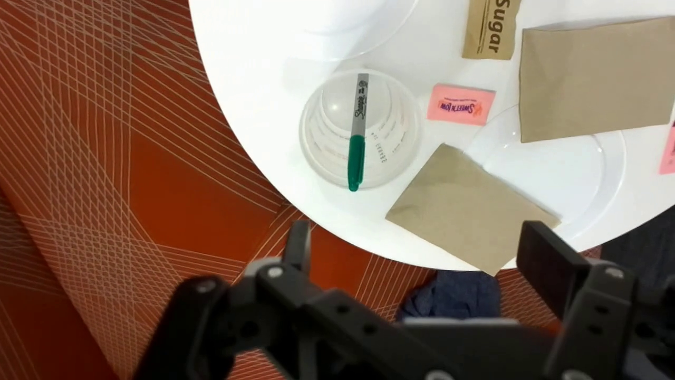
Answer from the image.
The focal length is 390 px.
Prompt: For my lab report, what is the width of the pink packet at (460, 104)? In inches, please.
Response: 1.4

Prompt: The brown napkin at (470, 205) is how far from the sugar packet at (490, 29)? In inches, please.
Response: 7.2

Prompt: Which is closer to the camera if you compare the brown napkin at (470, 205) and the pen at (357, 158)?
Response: pen

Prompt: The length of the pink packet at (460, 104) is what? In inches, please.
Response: 2.4

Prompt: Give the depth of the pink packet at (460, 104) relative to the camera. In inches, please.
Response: 15.3

